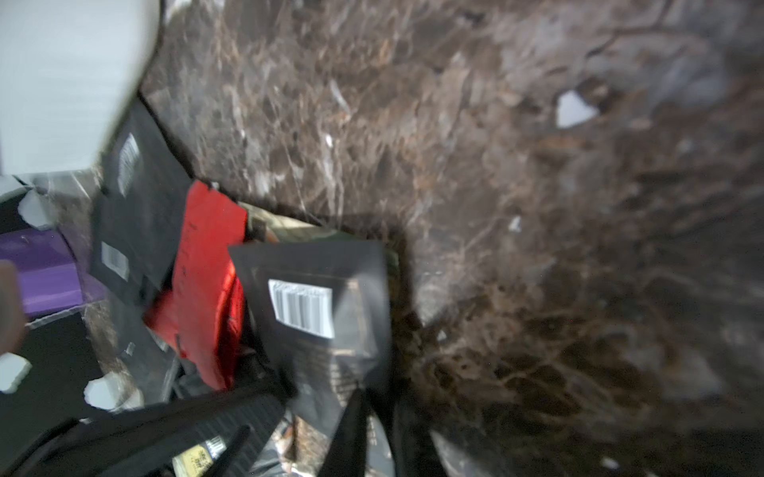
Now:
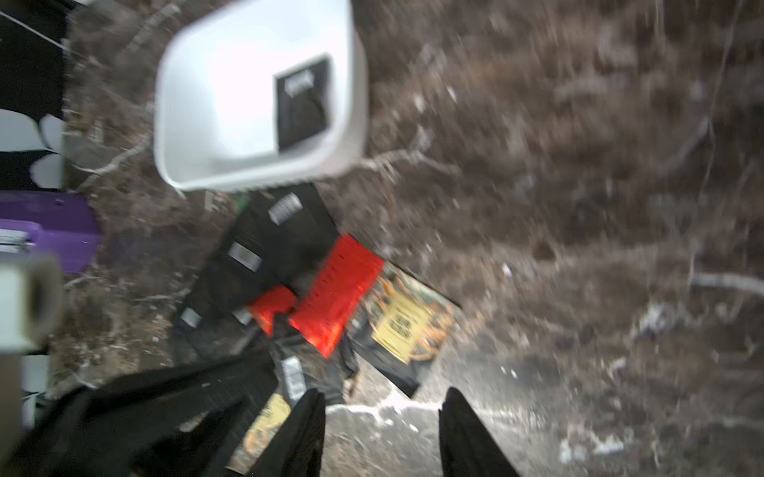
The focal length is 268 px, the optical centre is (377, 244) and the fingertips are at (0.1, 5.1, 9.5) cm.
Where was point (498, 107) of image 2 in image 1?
out of view
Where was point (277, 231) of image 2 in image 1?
[128, 206]
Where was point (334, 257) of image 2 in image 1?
[185, 233]
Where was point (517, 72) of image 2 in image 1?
out of view
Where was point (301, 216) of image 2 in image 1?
[142, 167]
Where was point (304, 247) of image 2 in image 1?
[158, 219]
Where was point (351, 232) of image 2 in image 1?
[208, 167]
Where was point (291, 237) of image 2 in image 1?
[143, 210]
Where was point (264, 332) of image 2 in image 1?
[183, 360]
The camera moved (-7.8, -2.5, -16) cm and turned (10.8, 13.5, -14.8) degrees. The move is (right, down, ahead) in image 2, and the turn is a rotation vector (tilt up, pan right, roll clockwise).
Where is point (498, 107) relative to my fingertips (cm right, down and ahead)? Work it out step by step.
Same point in image 1: out of view, so can't triangulate
Depth by eye: about 23.4 cm
Right of the camera: about 10.5 cm
Down from the camera: about -11.2 cm
Offset = (right, down, depth) - fingertips = (10.5, -11.2, 23.4) - (0.1, 5.1, 9.5) = (10.4, -16.3, 13.9) cm
Is that point where the fingertips would close? no
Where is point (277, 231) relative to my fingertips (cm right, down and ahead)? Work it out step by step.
Same point in image 1: (128, 206)
Lens distortion: small
Without the rotation = (128, 206) rotated by (-10.8, -13.5, 14.8) degrees = (8, 165)
Disparity in x = 8 - 277 = -269 px
Pixels from centre = 8 - 377 = -369 px
Depth = (focal length * move right - pixels from centre * move ahead) / disparity = (268 * (-7.8) - (-369) * (-16)) / (-269) = (-2090.4 - 5904) / (-269) = -7994.4 / (-269) = 29.7 cm
Right of the camera: about -11.2 cm
Down from the camera: about -1.3 cm
Offset = (right, down, depth) - fingertips = (-11.2, -1.3, 29.7) - (0.1, 5.1, 9.5) = (-11.3, -6.4, 20.2) cm
Is that point where the fingertips would close? no
